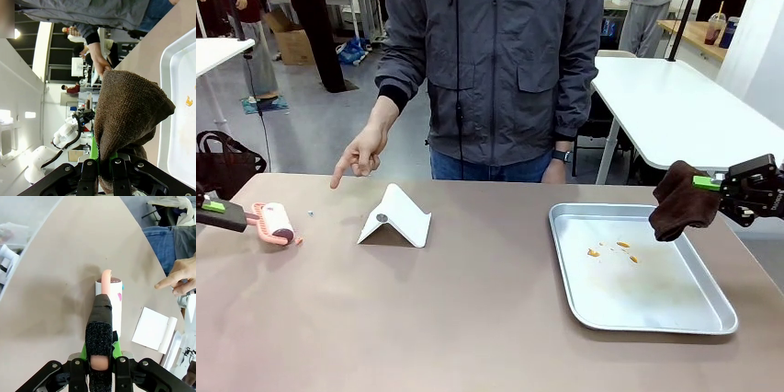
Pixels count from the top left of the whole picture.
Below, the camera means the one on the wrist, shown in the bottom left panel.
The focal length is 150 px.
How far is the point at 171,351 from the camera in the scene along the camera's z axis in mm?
845

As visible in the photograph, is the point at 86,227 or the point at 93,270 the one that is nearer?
the point at 86,227

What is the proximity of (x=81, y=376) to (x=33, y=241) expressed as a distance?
164 mm

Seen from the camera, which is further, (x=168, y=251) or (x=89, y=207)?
(x=168, y=251)

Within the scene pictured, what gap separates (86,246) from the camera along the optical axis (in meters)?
0.233

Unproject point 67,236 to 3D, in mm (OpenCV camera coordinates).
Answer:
(-45, -85, 205)

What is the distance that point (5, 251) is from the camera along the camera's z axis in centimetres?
30.7

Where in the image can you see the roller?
(116, 302)

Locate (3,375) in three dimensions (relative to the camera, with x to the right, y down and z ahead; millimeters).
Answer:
(-130, 114, 154)

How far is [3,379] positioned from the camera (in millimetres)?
153

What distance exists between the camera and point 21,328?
0.566 feet

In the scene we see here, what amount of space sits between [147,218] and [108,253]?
7.731 ft

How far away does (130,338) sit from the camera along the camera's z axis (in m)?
0.378

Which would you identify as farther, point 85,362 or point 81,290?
point 81,290

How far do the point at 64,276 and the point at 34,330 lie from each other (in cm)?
8.9

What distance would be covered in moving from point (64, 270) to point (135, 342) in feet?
0.938

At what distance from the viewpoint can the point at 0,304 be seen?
14.8 centimetres

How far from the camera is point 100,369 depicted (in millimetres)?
99
